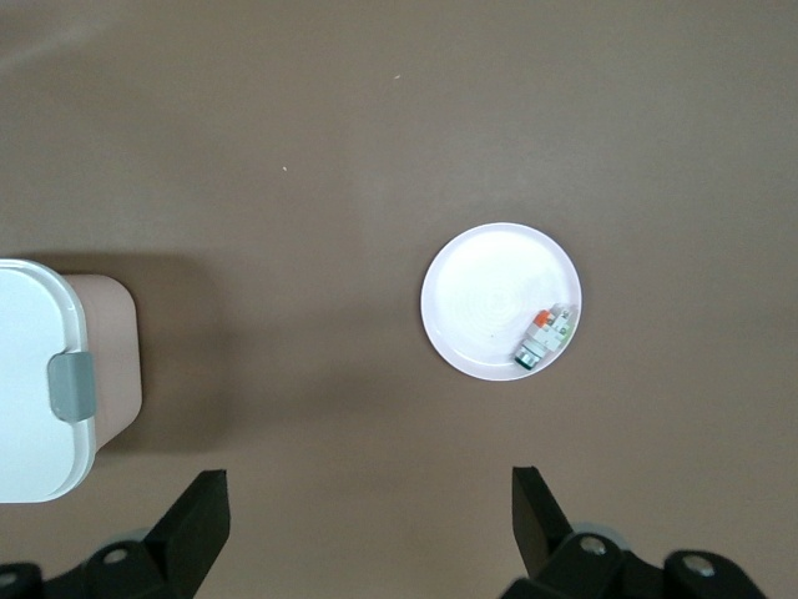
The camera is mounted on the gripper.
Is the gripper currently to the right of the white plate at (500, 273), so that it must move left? nope
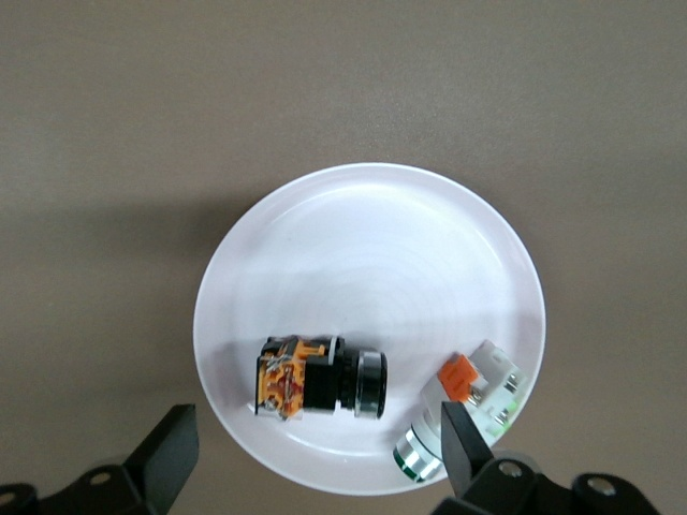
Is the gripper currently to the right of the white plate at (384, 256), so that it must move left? nope
